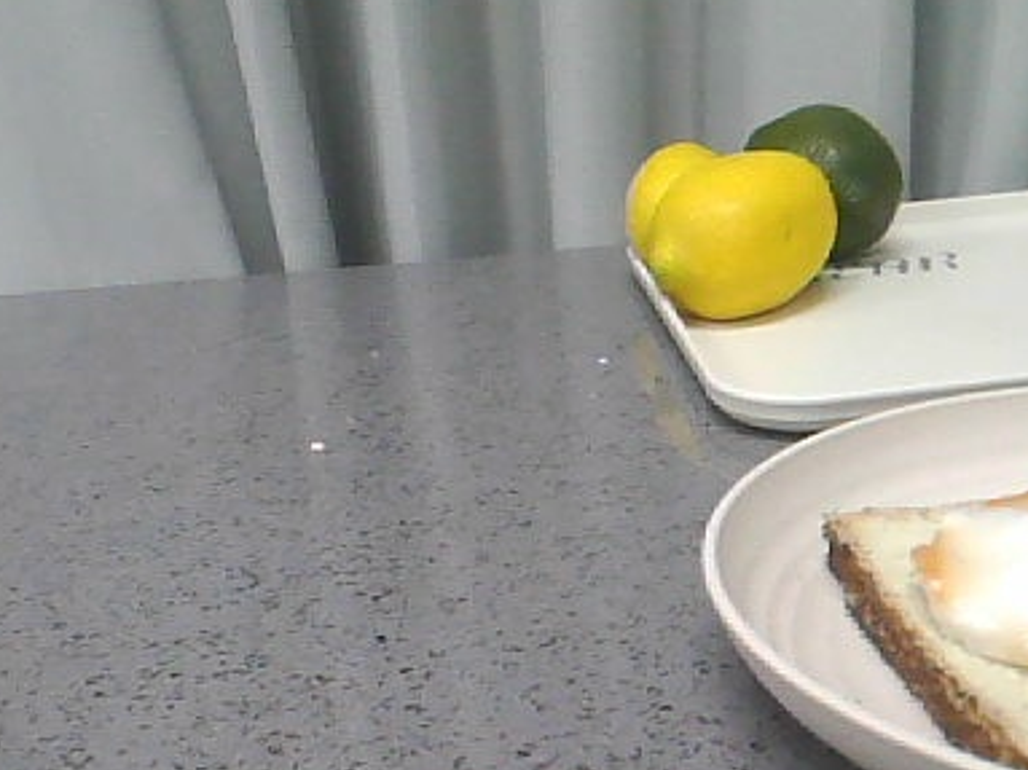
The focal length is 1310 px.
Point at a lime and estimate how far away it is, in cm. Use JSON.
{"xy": [836, 138], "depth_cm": 56.9}
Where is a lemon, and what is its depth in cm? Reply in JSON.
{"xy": [642, 197], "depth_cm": 57.2}
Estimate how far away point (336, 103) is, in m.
0.68
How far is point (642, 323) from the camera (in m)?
0.55
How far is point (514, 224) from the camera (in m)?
0.72
